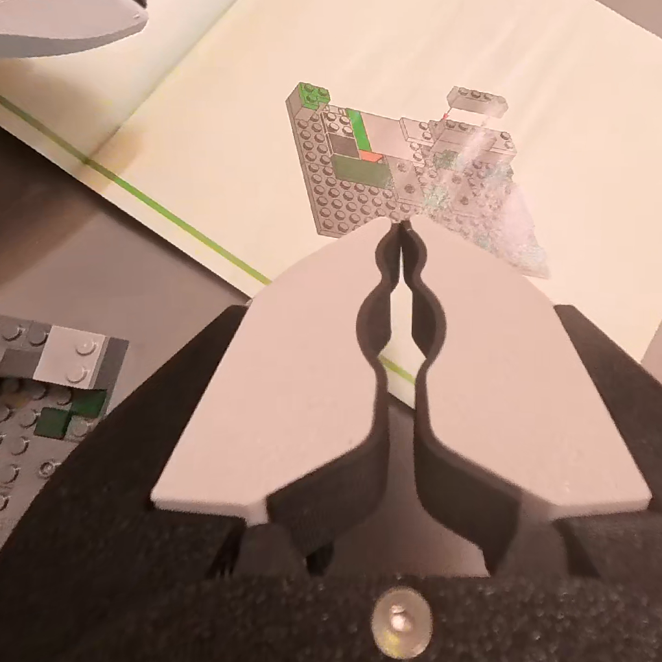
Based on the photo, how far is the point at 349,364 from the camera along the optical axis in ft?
0.280

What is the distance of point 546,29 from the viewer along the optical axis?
0.607ft

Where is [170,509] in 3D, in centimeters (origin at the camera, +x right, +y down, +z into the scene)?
(-1.8, 2.1, 7.1)

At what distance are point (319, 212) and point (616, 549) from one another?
0.474 ft

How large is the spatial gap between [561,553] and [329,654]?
2.7 centimetres

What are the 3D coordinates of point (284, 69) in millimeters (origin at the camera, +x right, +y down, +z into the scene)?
(-16, -100, 189)

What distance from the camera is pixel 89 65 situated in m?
0.177

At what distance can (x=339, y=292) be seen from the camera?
0.329 ft

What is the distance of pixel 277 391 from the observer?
83 millimetres

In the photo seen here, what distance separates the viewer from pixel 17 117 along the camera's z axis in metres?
0.175

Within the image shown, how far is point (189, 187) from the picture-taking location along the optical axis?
18.6 centimetres

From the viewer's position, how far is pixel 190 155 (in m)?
0.187

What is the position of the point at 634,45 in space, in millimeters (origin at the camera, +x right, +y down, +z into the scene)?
(124, -116, 182)

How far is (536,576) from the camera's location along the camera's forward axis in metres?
0.058
